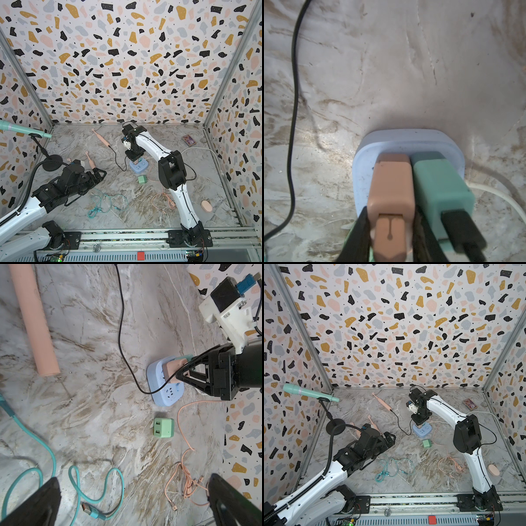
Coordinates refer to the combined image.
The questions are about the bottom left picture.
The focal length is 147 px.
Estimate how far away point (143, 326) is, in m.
0.320
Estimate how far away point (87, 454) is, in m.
0.234
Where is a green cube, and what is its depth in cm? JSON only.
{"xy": [163, 428], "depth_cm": 32.2}
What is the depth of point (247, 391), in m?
0.696
